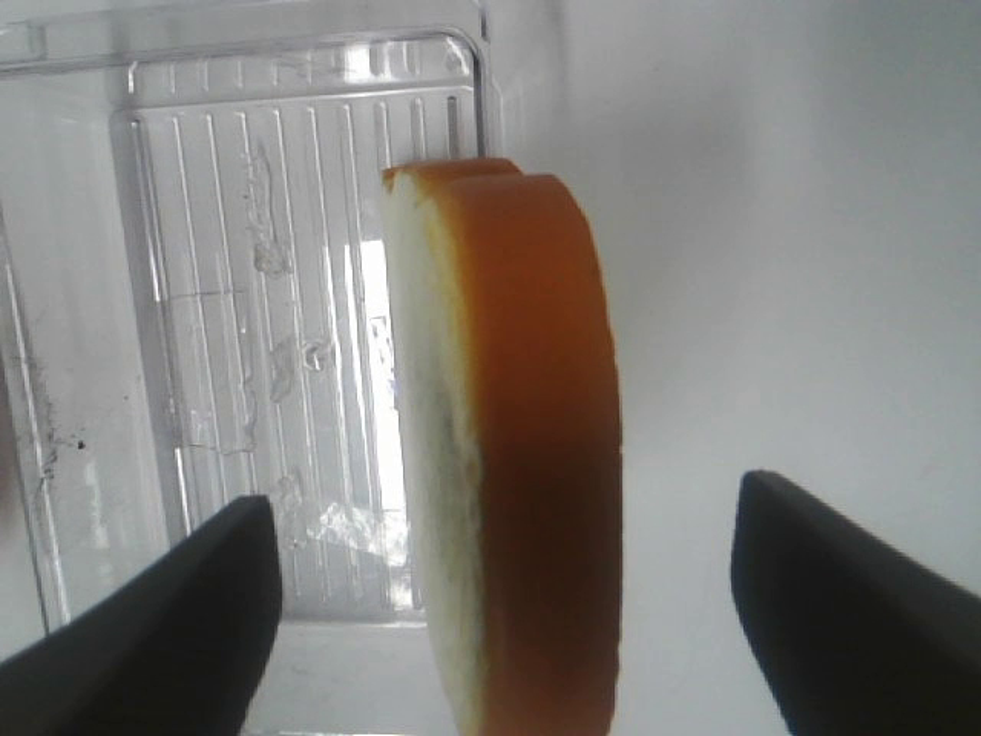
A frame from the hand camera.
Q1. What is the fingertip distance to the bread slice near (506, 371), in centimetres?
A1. around 3.2 cm

